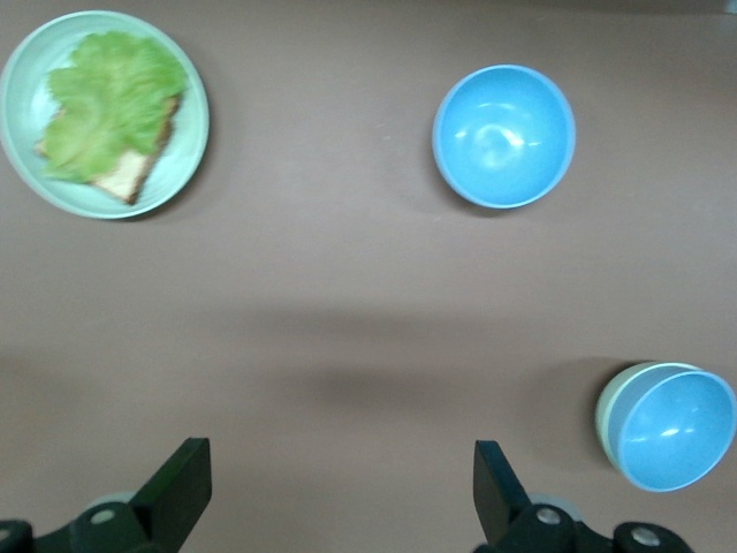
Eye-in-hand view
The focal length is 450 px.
Prompt: Do we move right or left to line up with the green bowl at <603, 413>?
Response: Right

Prompt: How far is the green bowl at <603, 413> in front of your fingers, counting only the direction they point in cm? Round it.
Response: Approximately 30 cm

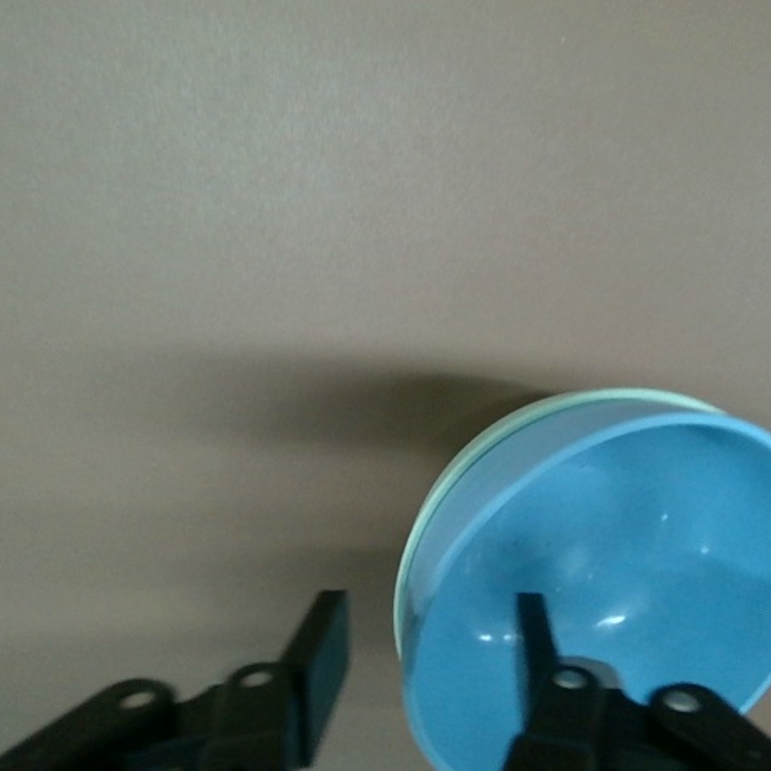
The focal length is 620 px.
Prompt: Do we move right or left to line up with the blue bowl at <657, 546>?
Response: Right

Prompt: How far is the blue bowl at <657, 546> in front of your fingers, counting only the direction they point in cm? Round it.
Response: Approximately 6 cm

